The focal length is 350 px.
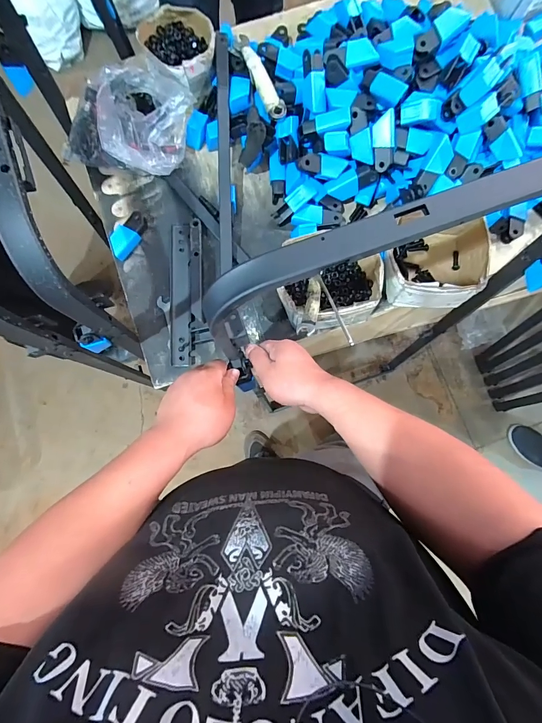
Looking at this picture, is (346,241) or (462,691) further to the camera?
(346,241)

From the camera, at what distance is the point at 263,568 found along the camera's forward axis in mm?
262

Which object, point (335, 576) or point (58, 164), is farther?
point (58, 164)

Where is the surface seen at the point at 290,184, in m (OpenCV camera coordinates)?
(0.034, -0.312, 0.618)

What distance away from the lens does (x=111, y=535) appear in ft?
1.070

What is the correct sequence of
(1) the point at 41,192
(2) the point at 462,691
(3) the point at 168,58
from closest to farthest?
(2) the point at 462,691 < (3) the point at 168,58 < (1) the point at 41,192

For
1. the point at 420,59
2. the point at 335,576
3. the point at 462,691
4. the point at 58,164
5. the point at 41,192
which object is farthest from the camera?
the point at 41,192

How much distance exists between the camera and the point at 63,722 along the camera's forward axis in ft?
0.565

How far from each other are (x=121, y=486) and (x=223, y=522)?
4.45 inches

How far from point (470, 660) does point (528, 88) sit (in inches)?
31.50

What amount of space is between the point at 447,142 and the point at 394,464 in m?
0.526

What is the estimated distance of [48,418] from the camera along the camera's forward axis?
1.343 m

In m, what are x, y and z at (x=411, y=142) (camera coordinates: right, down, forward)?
(0.240, -0.374, 0.600)

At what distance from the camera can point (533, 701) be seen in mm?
164

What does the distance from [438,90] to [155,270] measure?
1.870 ft

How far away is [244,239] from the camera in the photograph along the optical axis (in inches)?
25.12

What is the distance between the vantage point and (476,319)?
1356 millimetres

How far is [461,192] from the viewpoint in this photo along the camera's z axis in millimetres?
310

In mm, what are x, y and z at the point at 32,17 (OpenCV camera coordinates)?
(-986, -1420, 1450)

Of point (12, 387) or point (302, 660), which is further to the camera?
point (12, 387)

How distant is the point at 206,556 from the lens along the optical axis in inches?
10.90

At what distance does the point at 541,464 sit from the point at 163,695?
1.532 metres

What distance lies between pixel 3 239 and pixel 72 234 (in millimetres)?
1270
